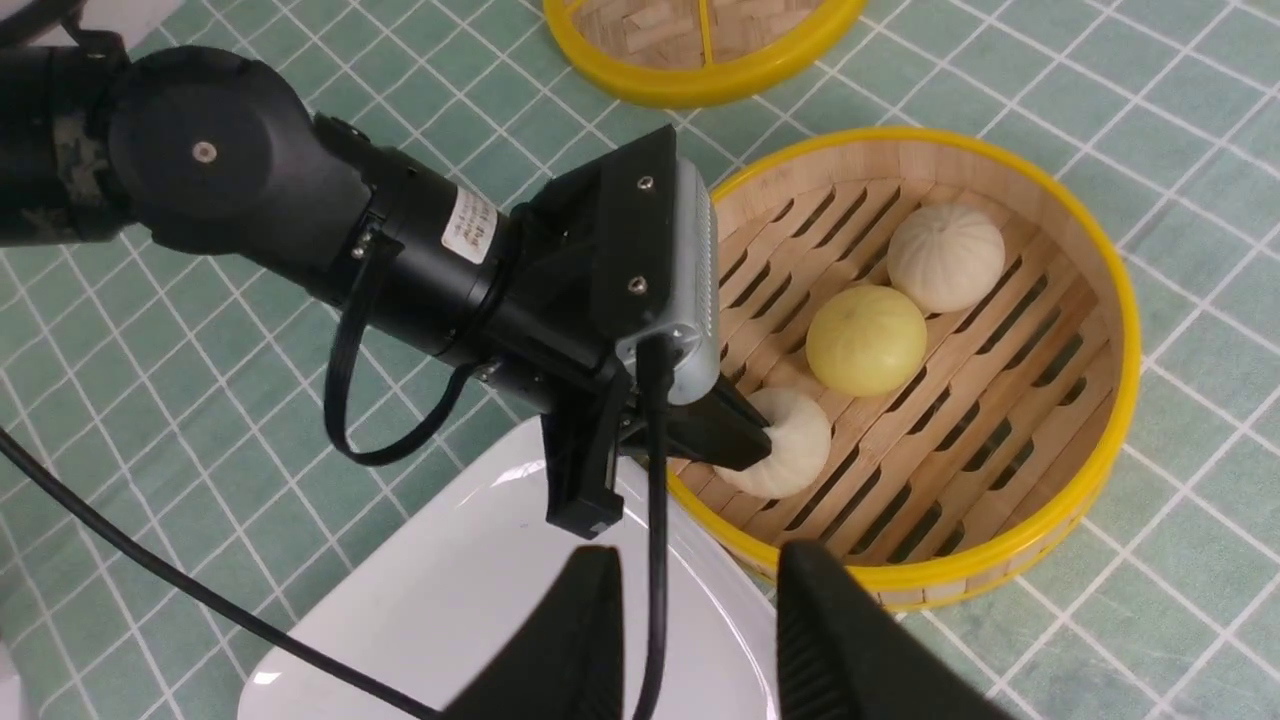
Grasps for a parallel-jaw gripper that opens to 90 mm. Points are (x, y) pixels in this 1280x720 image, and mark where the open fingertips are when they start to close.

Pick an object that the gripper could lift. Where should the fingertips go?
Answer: [[787, 367], [951, 339]]

